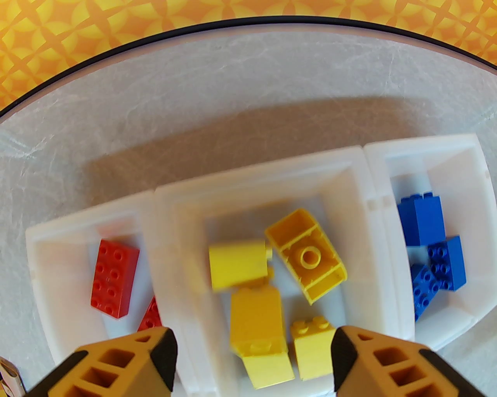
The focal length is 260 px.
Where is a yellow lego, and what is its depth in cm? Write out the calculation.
Position in the image: (297, 237)
Endpoints: (287, 267), (329, 240)
Size in the image = √((329 - 287)² + (267 - 240)²) = 50 px
Physical size ≈ 3.2 cm
Depth = focal length · physical size / size in the image = 260 · 3.2 / 50 = 16.6 cm
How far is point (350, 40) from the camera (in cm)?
24.1
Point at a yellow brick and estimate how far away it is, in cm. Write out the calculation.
Position in the image: (240, 262)
Endpoints: (210, 268), (266, 261)
Size in the image = √((266 - 210)² + (268 - 261)²) = 56 px
Physical size ≈ 3.8 cm
Depth = focal length · physical size / size in the image = 260 · 3.8 / 56 = 17.6 cm
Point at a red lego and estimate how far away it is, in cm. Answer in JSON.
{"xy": [116, 259], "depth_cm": 18.8}
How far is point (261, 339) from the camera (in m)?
0.158
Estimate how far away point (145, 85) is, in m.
0.240
